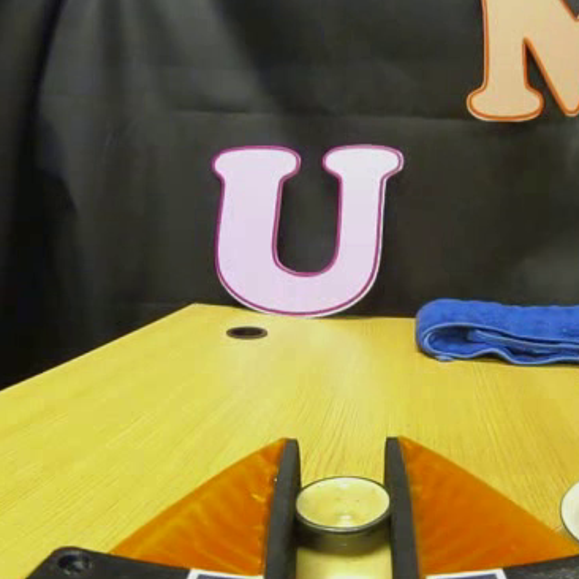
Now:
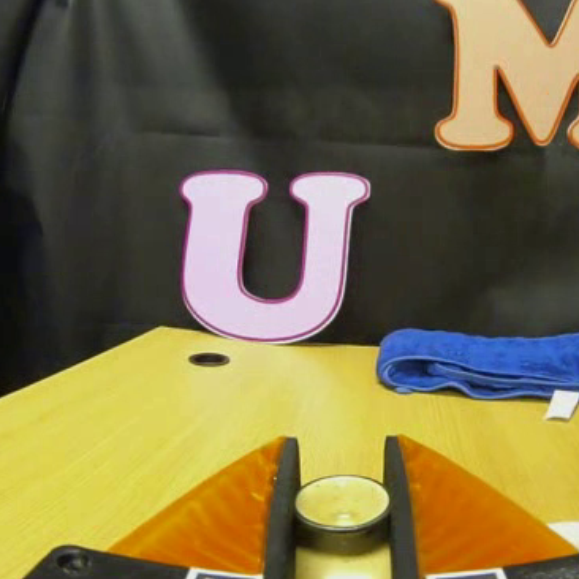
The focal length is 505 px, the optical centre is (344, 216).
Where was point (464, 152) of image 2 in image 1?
[496, 123]
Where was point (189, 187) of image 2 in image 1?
[221, 163]
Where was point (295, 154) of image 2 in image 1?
[327, 128]
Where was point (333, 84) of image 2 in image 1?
[363, 59]
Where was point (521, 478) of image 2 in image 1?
[568, 437]
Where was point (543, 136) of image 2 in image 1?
[572, 107]
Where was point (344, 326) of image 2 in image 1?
[380, 297]
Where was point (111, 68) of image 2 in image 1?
[141, 49]
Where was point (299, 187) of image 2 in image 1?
[332, 160]
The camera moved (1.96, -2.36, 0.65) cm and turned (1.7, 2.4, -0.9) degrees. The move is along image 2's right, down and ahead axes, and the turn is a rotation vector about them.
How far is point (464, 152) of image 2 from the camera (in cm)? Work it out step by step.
Match in image 1: (496, 123)
Lens distortion: too large to triangulate
Depth by eye ≈ 71.3 cm
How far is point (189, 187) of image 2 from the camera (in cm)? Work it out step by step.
Match in image 1: (221, 163)
Lens distortion: too large to triangulate
Depth by eye ≈ 74.8 cm
